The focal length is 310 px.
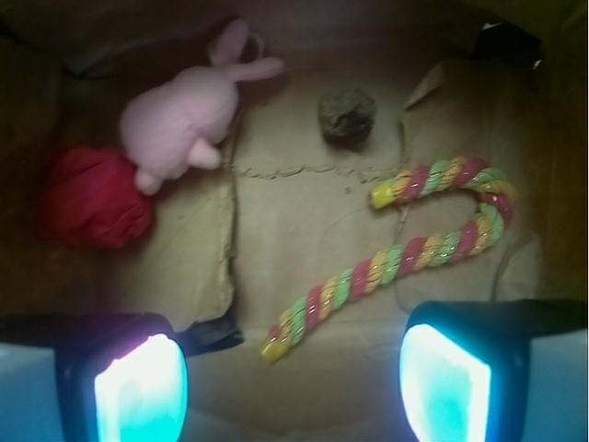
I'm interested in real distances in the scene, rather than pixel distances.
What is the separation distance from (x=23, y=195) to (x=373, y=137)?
202mm

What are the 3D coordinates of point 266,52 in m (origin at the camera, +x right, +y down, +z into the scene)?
(-0.008, -0.107, 0.185)

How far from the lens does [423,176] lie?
0.553ft

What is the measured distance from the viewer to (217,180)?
18.8 centimetres

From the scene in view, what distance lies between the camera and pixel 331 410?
18.2 cm

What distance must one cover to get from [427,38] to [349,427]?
0.802 feet

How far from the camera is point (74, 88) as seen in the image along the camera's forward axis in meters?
0.19

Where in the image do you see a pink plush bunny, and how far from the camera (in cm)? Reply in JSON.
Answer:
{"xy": [179, 115], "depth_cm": 15.1}

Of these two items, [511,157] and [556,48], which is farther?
[511,157]

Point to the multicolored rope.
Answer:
(402, 259)

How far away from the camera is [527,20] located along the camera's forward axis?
0.391 ft

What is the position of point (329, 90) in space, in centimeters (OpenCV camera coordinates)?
(3.2, -8.5, 19.0)

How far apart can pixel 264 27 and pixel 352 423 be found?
24.6cm

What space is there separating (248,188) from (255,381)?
119 millimetres

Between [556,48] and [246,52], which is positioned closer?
[556,48]

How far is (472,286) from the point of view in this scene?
18.1 cm

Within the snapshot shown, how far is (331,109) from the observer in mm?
158

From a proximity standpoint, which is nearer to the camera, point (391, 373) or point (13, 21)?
point (13, 21)

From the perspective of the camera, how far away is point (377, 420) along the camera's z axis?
7.15 inches
